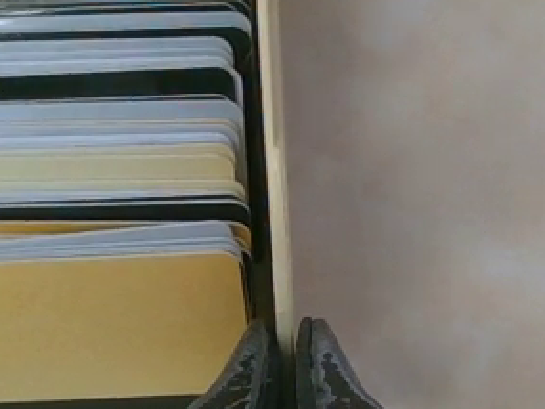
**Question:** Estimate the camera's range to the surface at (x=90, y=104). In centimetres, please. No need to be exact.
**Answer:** 14 centimetres.

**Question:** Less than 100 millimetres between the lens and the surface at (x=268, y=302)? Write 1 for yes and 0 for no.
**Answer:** 0

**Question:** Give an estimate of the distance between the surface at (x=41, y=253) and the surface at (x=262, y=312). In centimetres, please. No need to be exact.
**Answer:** 4 centimetres.

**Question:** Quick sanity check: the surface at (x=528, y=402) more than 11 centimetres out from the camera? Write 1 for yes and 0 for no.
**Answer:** 1

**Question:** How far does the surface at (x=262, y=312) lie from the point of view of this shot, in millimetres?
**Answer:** 159 millimetres.

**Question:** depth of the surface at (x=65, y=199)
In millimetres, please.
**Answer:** 145 millimetres.

